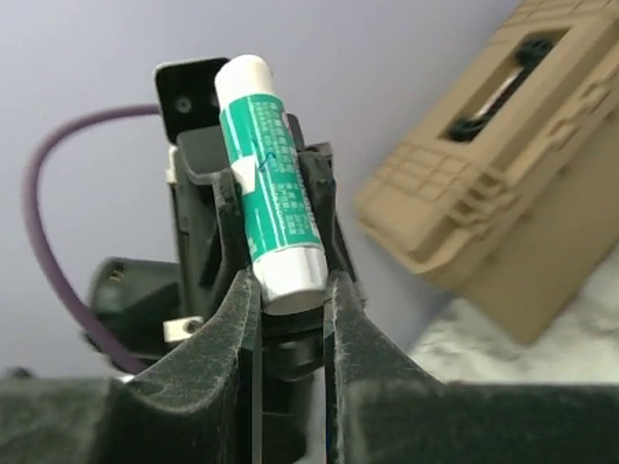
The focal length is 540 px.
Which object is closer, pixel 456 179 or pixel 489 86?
pixel 456 179

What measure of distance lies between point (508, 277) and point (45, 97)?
0.56 metres

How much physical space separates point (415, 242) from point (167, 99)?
328 mm

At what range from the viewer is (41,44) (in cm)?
61.0

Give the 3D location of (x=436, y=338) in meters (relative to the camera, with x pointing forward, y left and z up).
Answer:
(0.754, -0.178, -0.150)

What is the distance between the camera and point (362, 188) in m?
0.71

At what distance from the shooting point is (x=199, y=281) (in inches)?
8.25

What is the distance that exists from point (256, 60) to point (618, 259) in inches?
22.75

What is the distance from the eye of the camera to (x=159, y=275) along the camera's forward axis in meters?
0.30

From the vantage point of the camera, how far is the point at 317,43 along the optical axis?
0.69m

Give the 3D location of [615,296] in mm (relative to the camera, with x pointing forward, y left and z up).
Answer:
(570, -331, -70)

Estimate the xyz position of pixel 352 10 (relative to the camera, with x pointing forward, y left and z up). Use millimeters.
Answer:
(698, -57, 293)

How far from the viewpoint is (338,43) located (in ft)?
2.30

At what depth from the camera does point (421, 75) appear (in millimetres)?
742

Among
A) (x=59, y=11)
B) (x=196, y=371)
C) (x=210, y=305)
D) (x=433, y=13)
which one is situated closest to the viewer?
(x=196, y=371)

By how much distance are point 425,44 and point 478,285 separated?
36.4 cm

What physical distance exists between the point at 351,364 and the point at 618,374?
534 millimetres

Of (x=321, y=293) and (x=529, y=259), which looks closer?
(x=321, y=293)

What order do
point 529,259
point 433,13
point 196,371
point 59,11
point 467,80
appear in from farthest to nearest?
point 433,13 → point 467,80 → point 59,11 → point 529,259 → point 196,371

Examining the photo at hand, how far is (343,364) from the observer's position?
8.5cm

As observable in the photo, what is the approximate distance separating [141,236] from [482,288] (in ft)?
1.37

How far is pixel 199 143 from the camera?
0.778 ft

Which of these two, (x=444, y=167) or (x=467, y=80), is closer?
(x=444, y=167)
